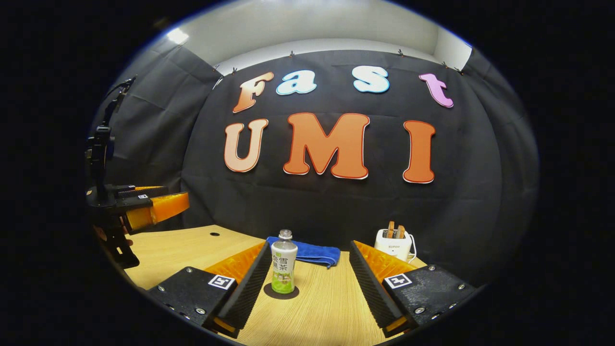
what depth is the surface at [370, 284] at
0.071 metres.
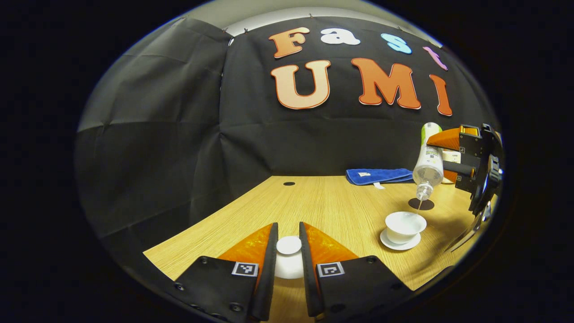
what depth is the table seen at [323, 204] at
0.427 metres.
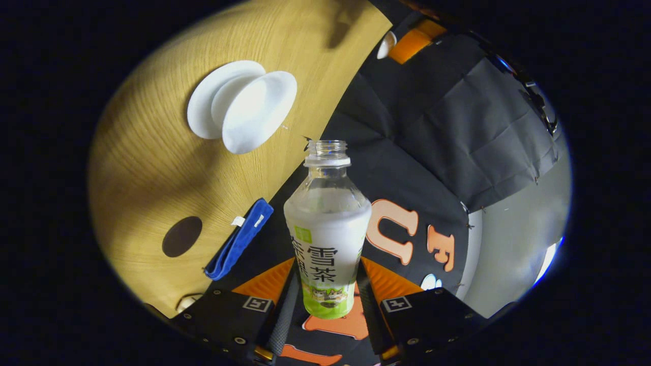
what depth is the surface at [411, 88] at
0.628 metres.
